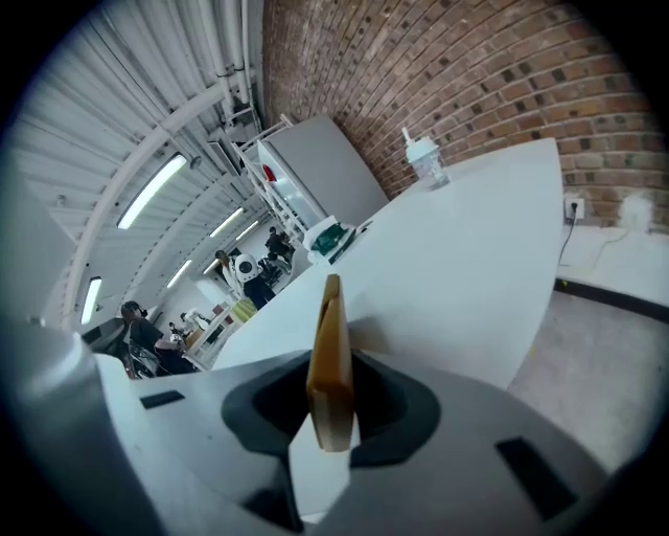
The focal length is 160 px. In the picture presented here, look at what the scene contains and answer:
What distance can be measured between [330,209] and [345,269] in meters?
0.750

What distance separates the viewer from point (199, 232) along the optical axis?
12.209 ft

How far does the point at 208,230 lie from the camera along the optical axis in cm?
406.2

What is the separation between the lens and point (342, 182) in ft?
3.296

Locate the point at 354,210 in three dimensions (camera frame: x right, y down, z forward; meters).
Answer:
(0.146, -0.430, 1.062)

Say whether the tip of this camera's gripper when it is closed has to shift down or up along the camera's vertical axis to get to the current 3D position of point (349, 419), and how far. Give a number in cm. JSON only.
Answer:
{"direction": "down", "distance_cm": 2.4}

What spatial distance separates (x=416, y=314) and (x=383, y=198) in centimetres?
118.1

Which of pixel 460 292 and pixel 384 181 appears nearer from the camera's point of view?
pixel 460 292

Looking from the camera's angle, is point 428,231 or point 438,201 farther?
point 438,201

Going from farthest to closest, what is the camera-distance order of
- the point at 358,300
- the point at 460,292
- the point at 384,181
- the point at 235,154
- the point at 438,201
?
the point at 235,154 → the point at 384,181 → the point at 438,201 → the point at 358,300 → the point at 460,292

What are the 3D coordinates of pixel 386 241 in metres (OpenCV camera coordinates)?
(0.121, -0.071, 0.353)

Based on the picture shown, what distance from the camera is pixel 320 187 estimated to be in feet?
3.161

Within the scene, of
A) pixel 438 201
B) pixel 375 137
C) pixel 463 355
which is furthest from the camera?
pixel 375 137

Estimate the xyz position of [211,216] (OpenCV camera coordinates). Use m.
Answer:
(-3.407, -1.557, 3.618)

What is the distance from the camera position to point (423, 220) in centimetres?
30.9

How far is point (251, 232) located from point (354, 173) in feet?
15.170

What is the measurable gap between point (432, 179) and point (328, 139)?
918mm

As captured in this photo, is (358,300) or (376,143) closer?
(358,300)

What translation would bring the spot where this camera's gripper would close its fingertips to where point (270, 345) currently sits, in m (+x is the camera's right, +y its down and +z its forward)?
(-0.133, 0.108, 0.207)

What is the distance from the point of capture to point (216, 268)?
4.410 m

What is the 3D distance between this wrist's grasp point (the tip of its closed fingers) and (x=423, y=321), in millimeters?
102

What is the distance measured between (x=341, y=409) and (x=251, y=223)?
549.6cm

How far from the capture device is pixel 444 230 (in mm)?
229

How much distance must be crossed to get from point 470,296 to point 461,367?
0.070 m

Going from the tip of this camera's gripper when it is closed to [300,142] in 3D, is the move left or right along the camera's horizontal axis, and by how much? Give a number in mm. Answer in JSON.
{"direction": "left", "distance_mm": 218}

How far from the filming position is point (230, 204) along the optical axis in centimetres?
397.1

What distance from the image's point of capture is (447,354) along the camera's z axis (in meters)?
0.101
